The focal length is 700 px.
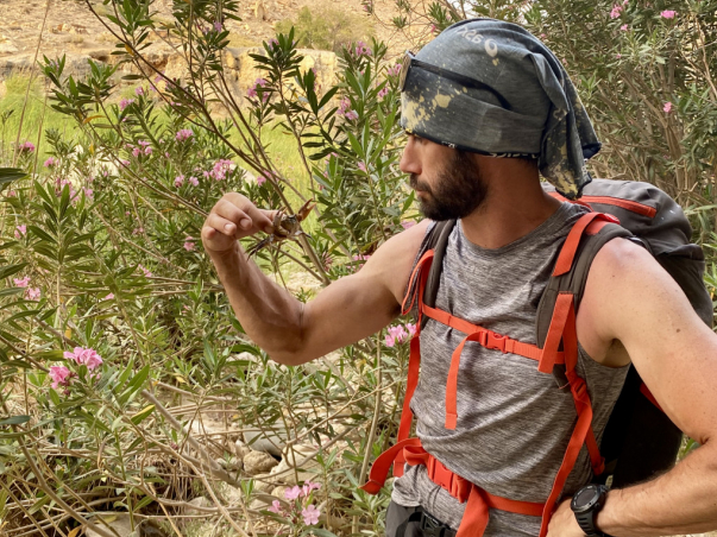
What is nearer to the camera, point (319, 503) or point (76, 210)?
point (76, 210)

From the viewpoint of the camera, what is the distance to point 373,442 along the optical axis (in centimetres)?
270

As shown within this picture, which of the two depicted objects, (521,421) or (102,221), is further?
(102,221)

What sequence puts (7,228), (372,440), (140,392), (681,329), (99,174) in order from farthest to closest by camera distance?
(99,174) → (7,228) → (372,440) → (140,392) → (681,329)

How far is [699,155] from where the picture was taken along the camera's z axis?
4.02m

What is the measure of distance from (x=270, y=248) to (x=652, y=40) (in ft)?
8.93

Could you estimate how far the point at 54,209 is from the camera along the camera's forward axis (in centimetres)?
212

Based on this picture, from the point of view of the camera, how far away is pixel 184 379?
9.08ft

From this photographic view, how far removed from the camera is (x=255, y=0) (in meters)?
29.1

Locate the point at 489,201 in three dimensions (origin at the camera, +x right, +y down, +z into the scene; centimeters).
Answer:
(27, -14, 146)

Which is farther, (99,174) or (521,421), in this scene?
(99,174)

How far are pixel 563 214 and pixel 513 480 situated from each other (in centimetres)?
56

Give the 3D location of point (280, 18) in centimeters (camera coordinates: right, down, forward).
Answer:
(-320, -1022, 2896)

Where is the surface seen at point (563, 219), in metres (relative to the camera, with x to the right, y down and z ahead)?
(0.42, -0.10, 1.43)

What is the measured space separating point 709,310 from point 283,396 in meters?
1.58

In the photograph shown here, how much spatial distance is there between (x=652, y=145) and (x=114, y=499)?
12.3ft

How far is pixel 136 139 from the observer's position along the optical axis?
346 centimetres

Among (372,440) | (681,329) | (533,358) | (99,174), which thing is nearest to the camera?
(681,329)

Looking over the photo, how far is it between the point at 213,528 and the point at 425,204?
1.92m

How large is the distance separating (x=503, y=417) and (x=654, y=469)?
0.32 metres

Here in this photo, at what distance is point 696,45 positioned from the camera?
13.9ft

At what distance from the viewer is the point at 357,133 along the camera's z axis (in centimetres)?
263

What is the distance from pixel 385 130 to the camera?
2.38m
